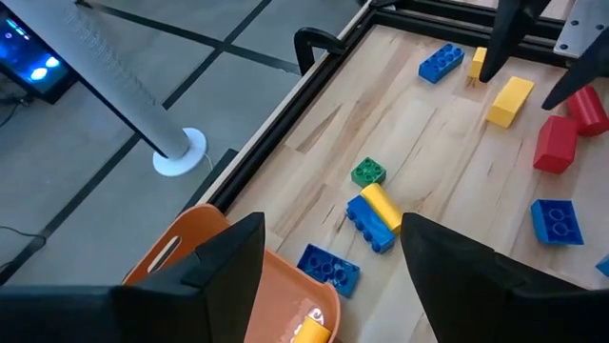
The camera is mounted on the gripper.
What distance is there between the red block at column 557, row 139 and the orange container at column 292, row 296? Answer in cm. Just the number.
35.5
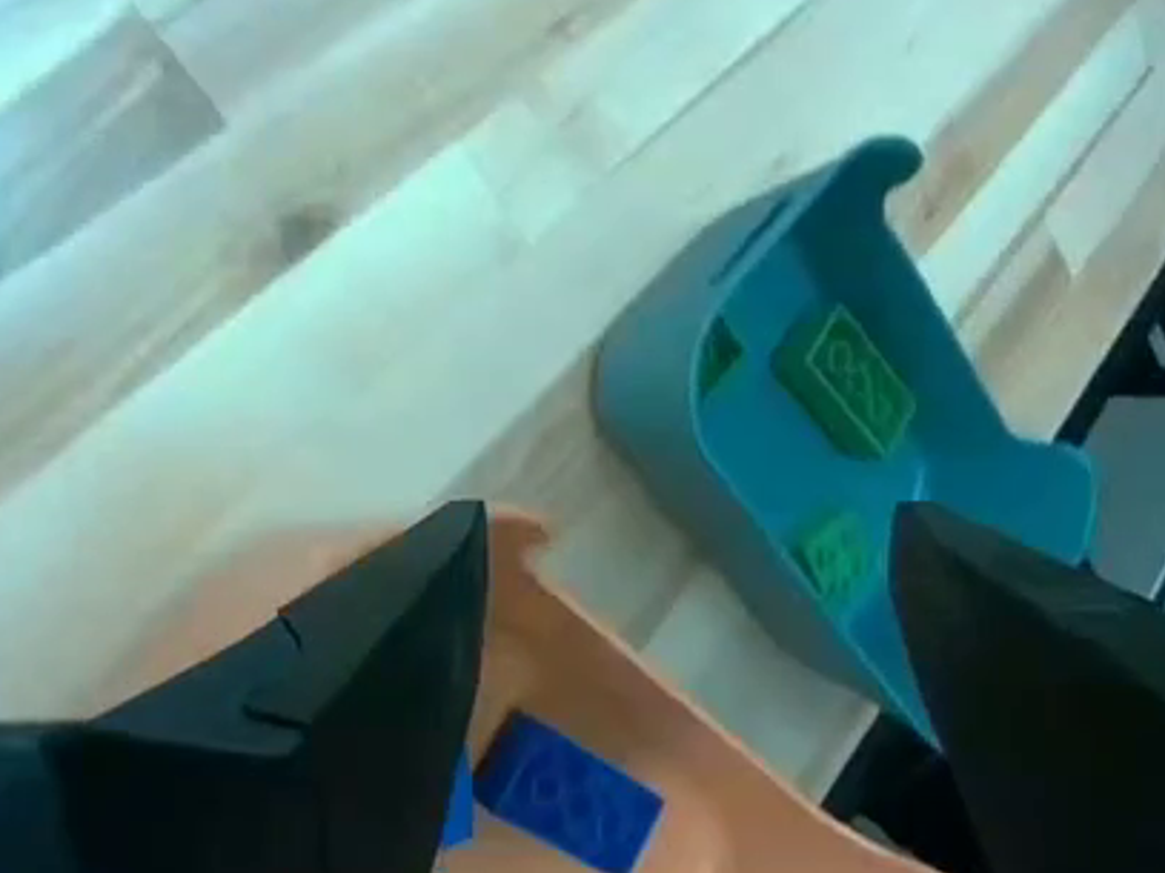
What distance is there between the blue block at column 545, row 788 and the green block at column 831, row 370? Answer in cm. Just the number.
19.4
